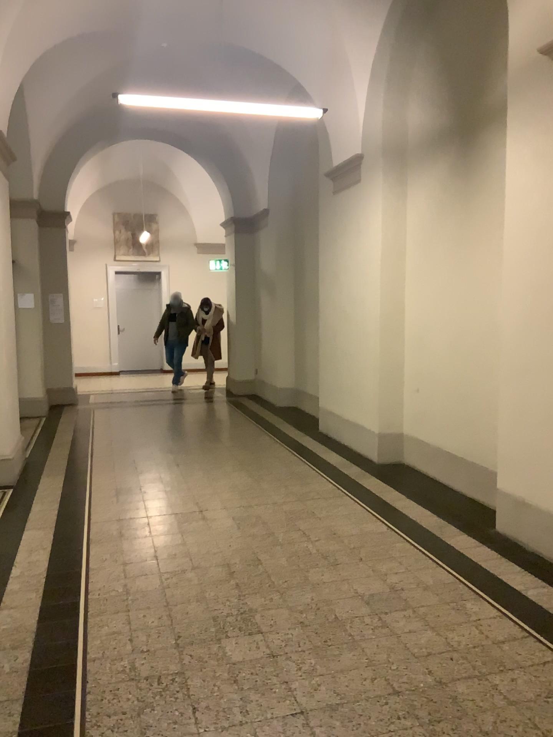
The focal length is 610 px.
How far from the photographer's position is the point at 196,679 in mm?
2557

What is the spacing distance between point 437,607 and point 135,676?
1.52 meters

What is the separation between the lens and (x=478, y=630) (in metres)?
2.91

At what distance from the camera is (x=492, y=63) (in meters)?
4.67

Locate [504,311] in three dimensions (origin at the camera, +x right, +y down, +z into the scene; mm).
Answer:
(1532, -331, 4113)

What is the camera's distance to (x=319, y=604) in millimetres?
3176

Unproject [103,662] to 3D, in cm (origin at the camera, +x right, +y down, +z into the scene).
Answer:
(-75, 132, 268)

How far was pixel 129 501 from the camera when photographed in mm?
4723

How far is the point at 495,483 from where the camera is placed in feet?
14.1

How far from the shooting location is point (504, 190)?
4016 mm

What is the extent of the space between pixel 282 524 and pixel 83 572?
1391mm

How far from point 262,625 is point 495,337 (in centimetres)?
258

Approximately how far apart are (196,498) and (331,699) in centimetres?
256

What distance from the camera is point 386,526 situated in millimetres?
4262

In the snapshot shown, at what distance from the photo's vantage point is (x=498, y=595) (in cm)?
326

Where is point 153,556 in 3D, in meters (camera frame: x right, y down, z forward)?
(-0.75, 1.20, 3.78)

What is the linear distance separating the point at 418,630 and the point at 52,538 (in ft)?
7.93
